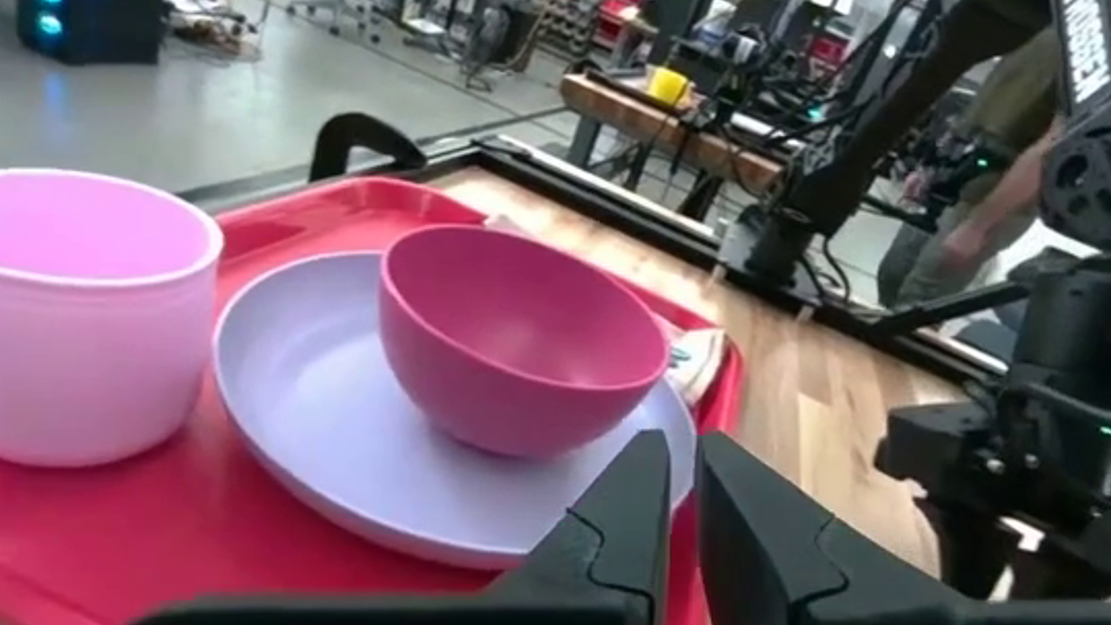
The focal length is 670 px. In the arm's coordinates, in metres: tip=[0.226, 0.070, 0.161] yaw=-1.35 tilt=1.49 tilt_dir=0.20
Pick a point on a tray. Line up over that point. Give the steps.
Tray: at (97, 543)
Where the gripper would land: below the image
Error right in the image ≈ -0.159 m
Error up in the image ≈ 0.096 m
Image right, in the arm's axes = (cos(yaw), sin(yaw)) = (cos(-1.35), sin(-1.35)) = (0.219, -0.976)
Image up, in the arm's axes = (-sin(yaw), cos(yaw)) = (0.976, 0.219)
Move = error right × image right + error up × image up = -0.159 × (0.219, -0.976) + 0.096 × (0.976, 0.219) = (0.059, 0.176) m
Target = tip + move = (0.226, 0.070) + (0.059, 0.176) = (0.285, 0.246) m
Distance to move = √(0.059² + 0.176²) = 0.186 m
Lined up to begin with (within 0.02 m)? 0.186 ≥ 0.02, so no
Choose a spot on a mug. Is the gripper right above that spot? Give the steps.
Mug: at (89, 248)
Where the gripper would land: below the image
Error right in the image ≈ -0.218 m
Error up in the image ≈ 0.175 m
Image right, in the arm's axes = (cos(yaw), sin(yaw)) = (cos(-1.35), sin(-1.35)) = (0.219, -0.976)
Image up, in the arm's axes = (-sin(yaw), cos(yaw)) = (0.976, 0.219)
Move = error right × image right + error up × image up = -0.218 × (0.219, -0.976) + 0.175 × (0.976, 0.219) = (0.123, 0.251) m
Target = tip + move = (0.226, 0.070) + (0.123, 0.251) = (0.349, 0.321) m
Distance to move = √(0.123² + 0.251²) = 0.280 m
Lined up (within 0.02 m)? 0.280 ≥ 0.02, so no
